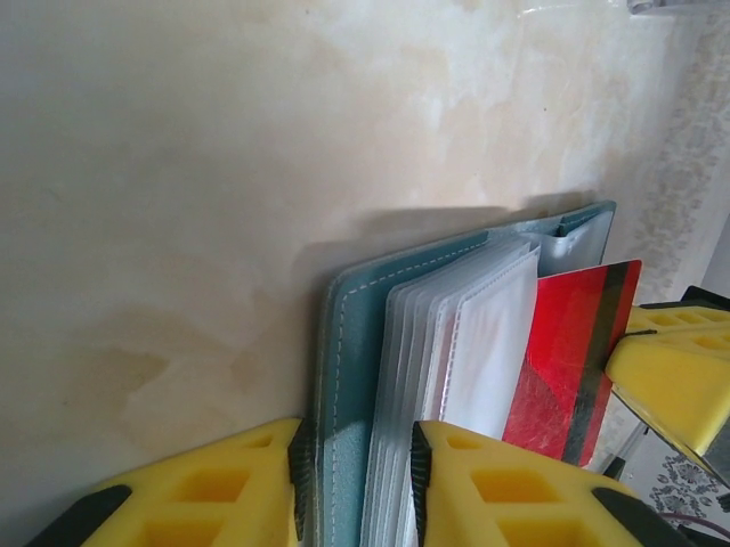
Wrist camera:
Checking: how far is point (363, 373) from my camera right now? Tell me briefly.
Roughly 0.091 m.
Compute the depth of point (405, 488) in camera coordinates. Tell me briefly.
Depth: 0.097 m.
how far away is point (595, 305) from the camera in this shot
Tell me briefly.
About 0.143 m.
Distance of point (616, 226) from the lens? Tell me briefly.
0.217 m from the camera.
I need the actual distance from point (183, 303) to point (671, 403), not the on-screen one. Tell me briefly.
Close to 0.158 m.
